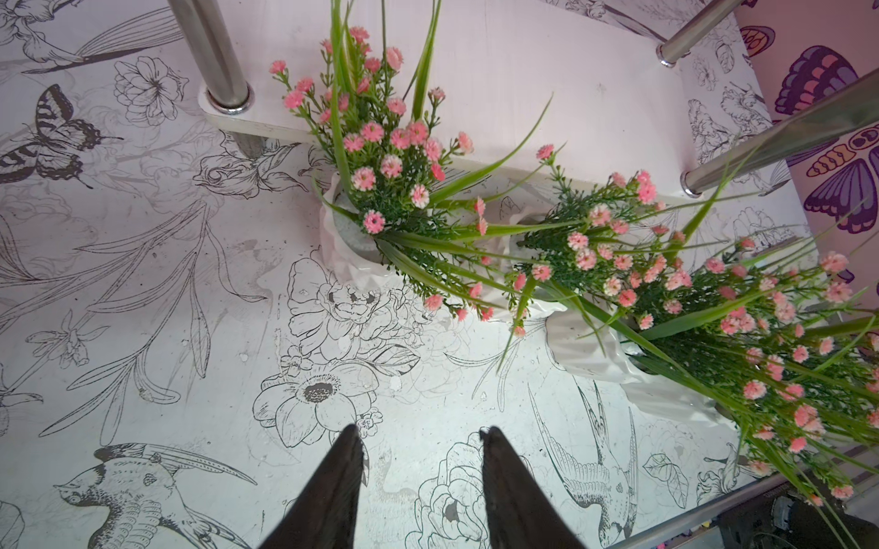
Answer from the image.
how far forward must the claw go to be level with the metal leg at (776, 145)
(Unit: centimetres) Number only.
22.7
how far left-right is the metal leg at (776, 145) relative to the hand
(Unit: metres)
0.312 to the right
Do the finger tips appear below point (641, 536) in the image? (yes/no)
No
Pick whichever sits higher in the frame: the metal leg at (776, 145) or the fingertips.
The metal leg at (776, 145)
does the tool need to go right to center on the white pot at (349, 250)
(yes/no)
No
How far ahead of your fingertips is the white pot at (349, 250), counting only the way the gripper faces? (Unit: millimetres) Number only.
128
